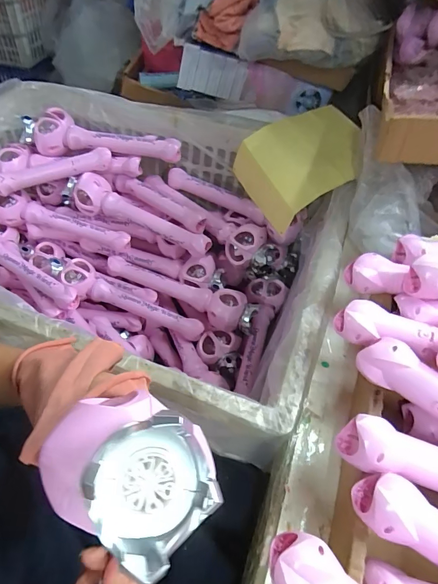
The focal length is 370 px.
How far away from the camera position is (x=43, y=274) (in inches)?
28.63

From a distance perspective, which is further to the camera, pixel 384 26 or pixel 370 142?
pixel 384 26

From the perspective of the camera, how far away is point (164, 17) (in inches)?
32.12

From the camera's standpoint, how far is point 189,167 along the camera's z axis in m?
0.907

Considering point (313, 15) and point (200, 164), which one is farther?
point (200, 164)

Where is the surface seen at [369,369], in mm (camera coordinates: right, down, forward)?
(142, 80, 392)

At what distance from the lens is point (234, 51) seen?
2.645ft

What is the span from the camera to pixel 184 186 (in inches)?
35.39

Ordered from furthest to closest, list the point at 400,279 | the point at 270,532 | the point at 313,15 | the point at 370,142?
the point at 313,15 > the point at 370,142 > the point at 400,279 > the point at 270,532

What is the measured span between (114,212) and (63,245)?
19.3 cm

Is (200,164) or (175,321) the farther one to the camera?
(200,164)

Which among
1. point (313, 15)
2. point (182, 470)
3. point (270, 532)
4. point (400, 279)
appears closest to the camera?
point (182, 470)

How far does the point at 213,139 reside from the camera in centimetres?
83.3

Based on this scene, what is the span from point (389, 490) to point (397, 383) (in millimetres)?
109

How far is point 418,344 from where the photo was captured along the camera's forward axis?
0.420m

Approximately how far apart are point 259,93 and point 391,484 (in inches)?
32.77

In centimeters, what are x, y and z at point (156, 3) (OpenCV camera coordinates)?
(-14.6, -60.7, 81.0)

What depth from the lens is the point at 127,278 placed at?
84.0 cm

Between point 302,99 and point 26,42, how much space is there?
4.580 feet

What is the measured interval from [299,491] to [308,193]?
1.691 ft

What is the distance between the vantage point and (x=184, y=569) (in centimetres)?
42.8

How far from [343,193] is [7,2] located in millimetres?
1655

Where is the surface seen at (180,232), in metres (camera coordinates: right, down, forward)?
(-0.093, -0.125, 0.797)
